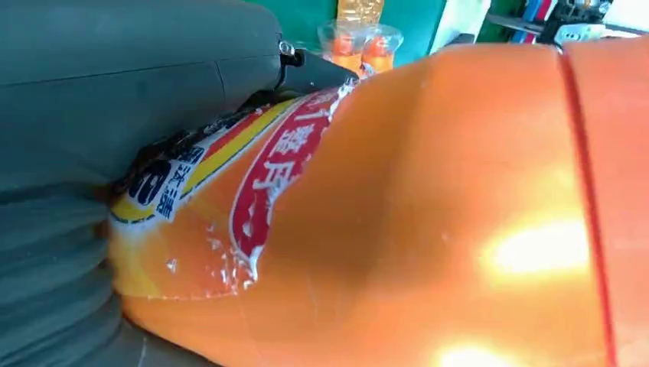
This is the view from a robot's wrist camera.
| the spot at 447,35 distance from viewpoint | 94 centimeters. |
